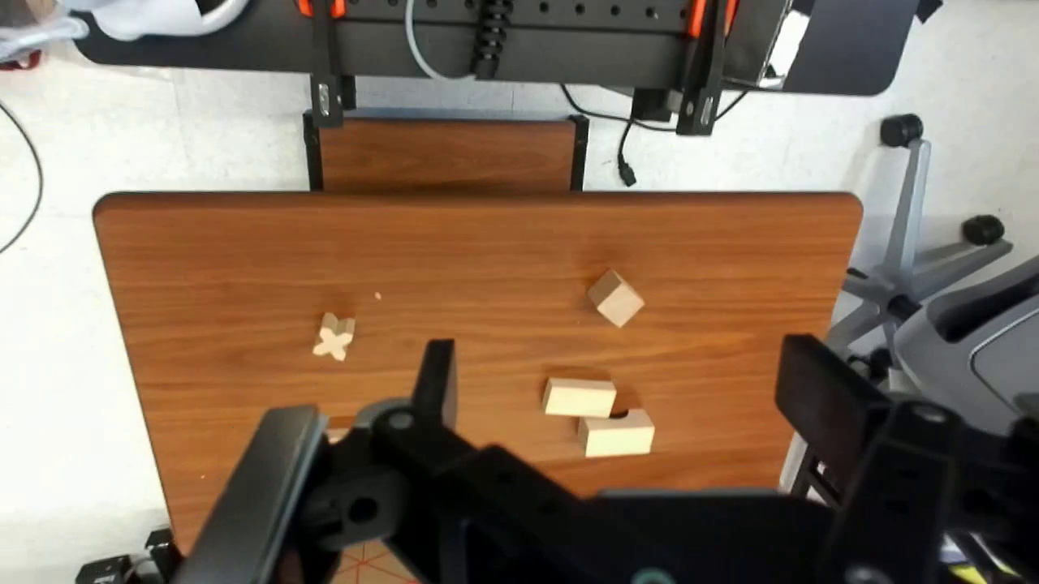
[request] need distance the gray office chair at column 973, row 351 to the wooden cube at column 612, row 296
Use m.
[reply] Somewhere around 0.653 metres.
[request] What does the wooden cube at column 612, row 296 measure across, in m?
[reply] Somewhere near 0.040 metres.
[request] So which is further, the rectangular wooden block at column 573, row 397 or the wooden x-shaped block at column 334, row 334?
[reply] The rectangular wooden block is more distant.
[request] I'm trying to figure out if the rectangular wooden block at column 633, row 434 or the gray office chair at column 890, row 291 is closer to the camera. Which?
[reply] Pretty sure it's the rectangular wooden block.
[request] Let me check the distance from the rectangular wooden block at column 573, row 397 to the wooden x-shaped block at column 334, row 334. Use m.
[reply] About 0.210 metres.
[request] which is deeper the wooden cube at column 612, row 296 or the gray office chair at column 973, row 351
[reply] The gray office chair is farther.
